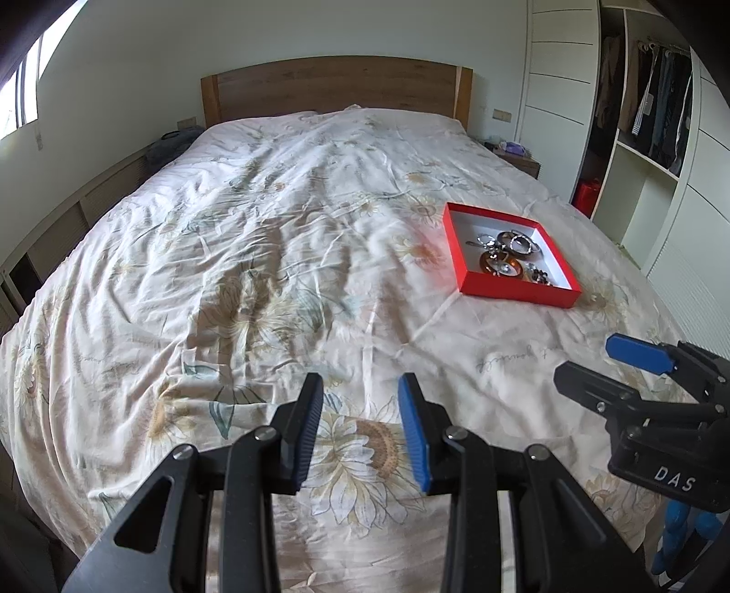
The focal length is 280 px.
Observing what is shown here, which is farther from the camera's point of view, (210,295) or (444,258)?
(444,258)

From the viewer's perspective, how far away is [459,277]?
1.206 feet

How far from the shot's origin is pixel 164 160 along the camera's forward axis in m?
1.325

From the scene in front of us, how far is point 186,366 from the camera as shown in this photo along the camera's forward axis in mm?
248

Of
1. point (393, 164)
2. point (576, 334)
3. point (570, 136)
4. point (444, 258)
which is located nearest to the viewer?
point (576, 334)

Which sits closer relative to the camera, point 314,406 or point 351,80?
point 314,406

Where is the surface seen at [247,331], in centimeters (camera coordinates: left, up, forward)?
(13.2, -2.8, 30.8)

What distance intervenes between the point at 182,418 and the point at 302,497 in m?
0.126

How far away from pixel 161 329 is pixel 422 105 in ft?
6.533

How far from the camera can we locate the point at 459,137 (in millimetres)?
1239

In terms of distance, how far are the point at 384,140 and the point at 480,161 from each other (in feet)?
1.320

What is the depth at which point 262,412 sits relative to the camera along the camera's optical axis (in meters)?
0.227

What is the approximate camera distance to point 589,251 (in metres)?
0.451

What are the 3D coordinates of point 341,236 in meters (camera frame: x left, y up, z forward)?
(0.033, 0.120, 0.463)

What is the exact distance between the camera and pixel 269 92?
138.0cm

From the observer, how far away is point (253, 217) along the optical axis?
49.3 cm

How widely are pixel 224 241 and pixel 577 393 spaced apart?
1.631ft

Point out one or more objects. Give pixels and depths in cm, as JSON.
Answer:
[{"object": "wooden headboard", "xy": [337, 91], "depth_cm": 143.5}, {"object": "wrinkled cream floral cover", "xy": [274, 256], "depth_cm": 41.0}, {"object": "nightstand", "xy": [515, 160], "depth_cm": 153.1}, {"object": "red shallow box", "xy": [515, 292], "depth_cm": 34.6}]
